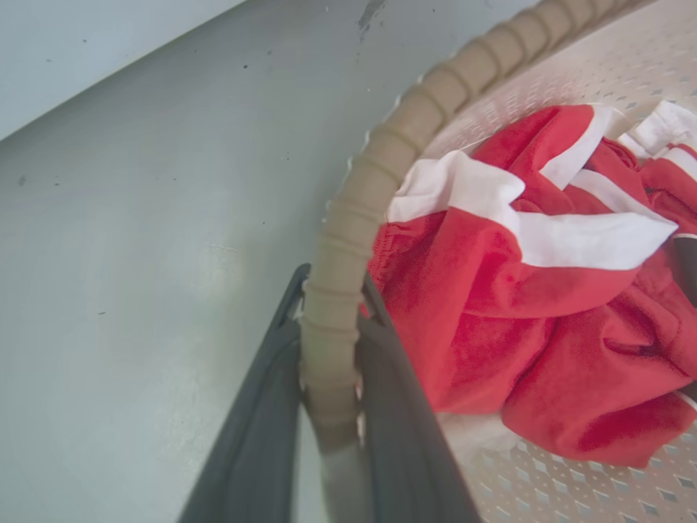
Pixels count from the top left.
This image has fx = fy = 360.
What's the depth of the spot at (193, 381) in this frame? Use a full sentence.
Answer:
The spot at (193, 381) is at a depth of 220 mm.
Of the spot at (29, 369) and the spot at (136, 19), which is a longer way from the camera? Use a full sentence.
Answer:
Checking the spot at (29, 369) against the spot at (136, 19), the farther from the camera turns out to be the spot at (29, 369).
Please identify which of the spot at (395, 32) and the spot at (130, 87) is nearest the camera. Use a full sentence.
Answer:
Of the spot at (395, 32) and the spot at (130, 87), the shallower in depth is the spot at (130, 87).
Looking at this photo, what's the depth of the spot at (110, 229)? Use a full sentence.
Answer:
The camera is separated from the spot at (110, 229) by 205 mm.
